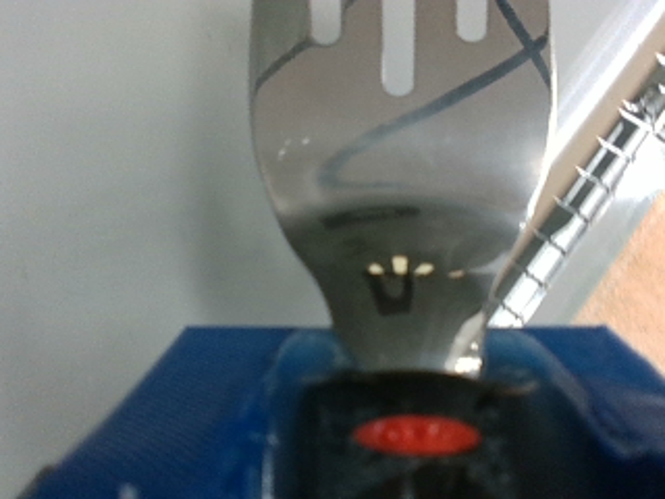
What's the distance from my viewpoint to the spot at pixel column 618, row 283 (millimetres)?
397 mm
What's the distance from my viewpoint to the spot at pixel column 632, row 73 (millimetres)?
183 mm
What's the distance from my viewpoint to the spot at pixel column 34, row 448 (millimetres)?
158 mm
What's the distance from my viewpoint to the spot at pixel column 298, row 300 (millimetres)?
165 mm
